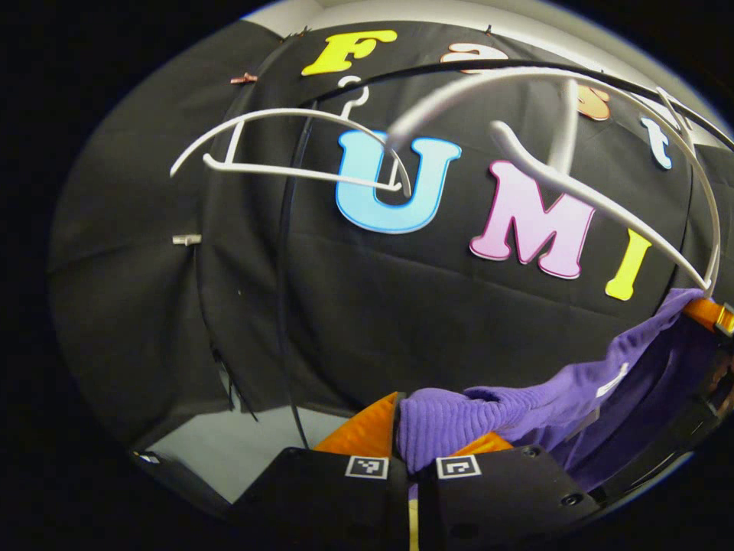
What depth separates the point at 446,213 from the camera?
0.568 metres

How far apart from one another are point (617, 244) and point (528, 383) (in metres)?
0.608

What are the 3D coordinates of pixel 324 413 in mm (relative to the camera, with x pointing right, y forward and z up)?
(-224, 941, -703)

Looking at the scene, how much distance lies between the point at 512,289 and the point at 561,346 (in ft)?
0.986

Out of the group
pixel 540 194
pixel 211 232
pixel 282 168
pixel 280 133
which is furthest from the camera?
pixel 211 232

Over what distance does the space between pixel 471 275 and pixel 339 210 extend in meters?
0.405

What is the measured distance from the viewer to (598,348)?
50.5 cm

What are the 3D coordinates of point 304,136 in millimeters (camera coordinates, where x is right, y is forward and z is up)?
(-118, 346, 265)

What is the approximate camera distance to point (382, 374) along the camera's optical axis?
77.0 cm

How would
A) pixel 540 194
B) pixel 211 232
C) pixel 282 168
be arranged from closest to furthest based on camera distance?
pixel 282 168
pixel 540 194
pixel 211 232

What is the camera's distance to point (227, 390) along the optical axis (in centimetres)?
89.7

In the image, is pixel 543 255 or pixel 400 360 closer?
pixel 543 255

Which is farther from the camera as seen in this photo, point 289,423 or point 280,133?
point 289,423

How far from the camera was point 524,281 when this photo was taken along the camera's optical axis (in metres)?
0.550

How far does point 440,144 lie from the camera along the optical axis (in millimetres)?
517

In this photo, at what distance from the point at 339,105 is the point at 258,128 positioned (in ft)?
1.016

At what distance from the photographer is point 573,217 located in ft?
1.500

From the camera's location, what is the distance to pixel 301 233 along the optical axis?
2.240 ft

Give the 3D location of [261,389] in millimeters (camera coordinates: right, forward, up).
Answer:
(-490, 903, -557)

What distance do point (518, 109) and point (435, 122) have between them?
0.256 m

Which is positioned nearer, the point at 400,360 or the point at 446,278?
the point at 446,278

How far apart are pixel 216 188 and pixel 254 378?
855 mm

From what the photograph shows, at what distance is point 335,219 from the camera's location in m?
0.647
